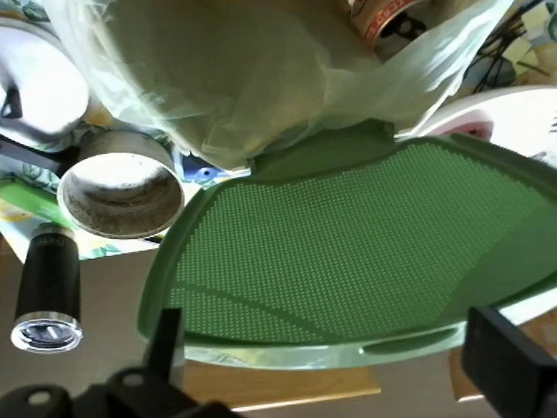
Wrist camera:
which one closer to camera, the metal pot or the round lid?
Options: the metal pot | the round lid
the round lid

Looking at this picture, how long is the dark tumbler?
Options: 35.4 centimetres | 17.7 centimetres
17.7 centimetres

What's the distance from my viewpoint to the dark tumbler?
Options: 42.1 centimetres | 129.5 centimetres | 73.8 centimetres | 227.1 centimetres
73.8 centimetres

